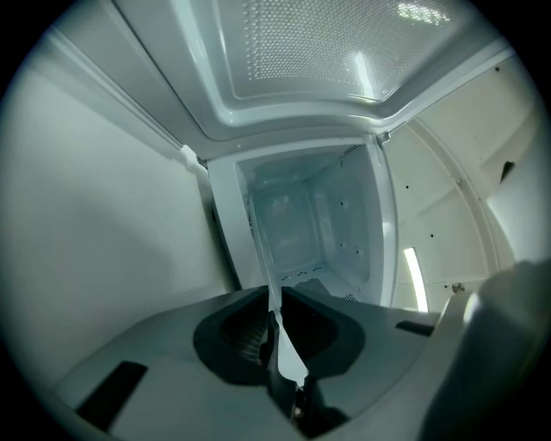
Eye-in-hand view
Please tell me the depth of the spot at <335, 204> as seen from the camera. Roughly 30.3cm.
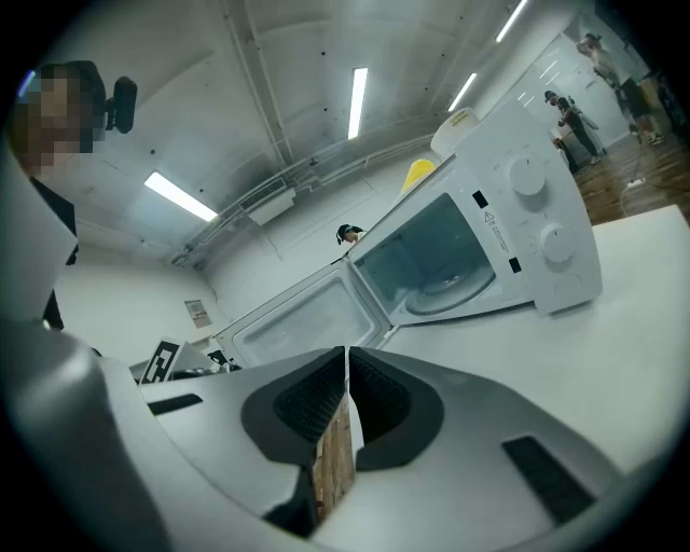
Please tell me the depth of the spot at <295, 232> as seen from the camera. Roughly 323.0cm.
